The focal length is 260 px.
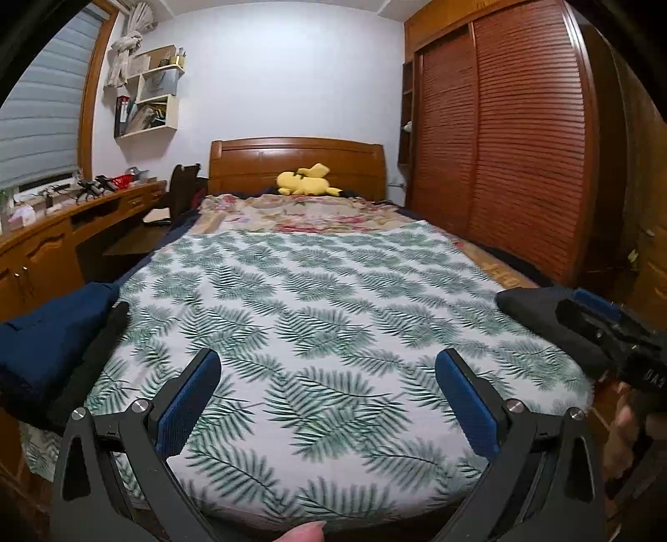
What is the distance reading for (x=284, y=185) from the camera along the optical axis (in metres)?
1.71

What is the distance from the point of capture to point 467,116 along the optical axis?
3.387 feet

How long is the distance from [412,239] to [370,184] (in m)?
1.13

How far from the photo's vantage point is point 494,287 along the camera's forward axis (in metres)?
0.69

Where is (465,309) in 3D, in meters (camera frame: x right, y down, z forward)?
(0.349, 0.068, 0.593)

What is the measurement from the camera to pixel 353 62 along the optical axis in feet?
5.22

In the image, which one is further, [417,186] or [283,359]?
[417,186]

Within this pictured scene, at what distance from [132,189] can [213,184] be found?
2.142ft

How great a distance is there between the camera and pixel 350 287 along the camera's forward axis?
0.68 meters

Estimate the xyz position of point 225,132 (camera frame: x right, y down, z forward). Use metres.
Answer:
(-0.816, -1.186, 1.696)

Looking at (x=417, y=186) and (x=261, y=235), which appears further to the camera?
(x=417, y=186)

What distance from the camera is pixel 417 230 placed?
111.6cm

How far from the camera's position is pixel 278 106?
1693mm

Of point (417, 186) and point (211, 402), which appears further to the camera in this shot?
point (417, 186)

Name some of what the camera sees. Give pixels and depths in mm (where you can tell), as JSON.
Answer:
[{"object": "wooden headboard", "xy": [295, 162], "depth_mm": 1845}, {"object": "folded navy garment", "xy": [46, 329]}, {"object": "bed", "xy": [333, 300], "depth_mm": 610}, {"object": "yellow plush", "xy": [306, 179], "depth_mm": 1753}]

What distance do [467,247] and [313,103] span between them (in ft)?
5.49

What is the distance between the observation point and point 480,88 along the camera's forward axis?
86.5 cm

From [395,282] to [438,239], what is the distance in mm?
447
